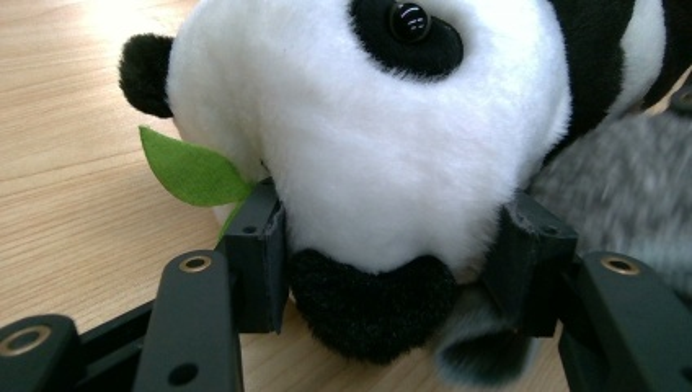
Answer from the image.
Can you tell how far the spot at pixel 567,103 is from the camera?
About 9.0 cm.
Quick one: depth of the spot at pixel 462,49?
Estimated at 7.4 cm.
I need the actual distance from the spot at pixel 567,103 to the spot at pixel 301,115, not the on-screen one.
Approximately 6.8 cm.
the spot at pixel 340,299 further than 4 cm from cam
Yes
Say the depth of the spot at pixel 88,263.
It's roughly 12.7 cm from the lens.
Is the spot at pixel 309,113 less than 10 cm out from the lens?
Yes
